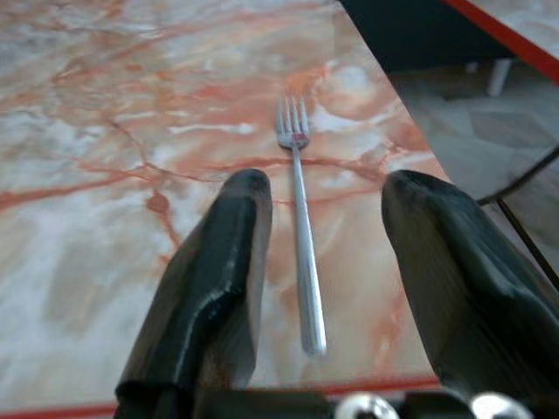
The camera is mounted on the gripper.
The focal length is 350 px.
Does point column 118, row 73 fall at a range of less than 30 inches from the camera?
1: No 2: Yes
2
Could you check which is nearer to the camera, point column 192, row 74 or point column 44, row 51?
1: point column 192, row 74 2: point column 44, row 51
1
Is point column 376, row 78 at a shallower depth than point column 102, row 361?
1: No 2: Yes
1
Which one is more in the foreground, point column 176, row 44 or point column 261, row 92?
1: point column 176, row 44 2: point column 261, row 92
2
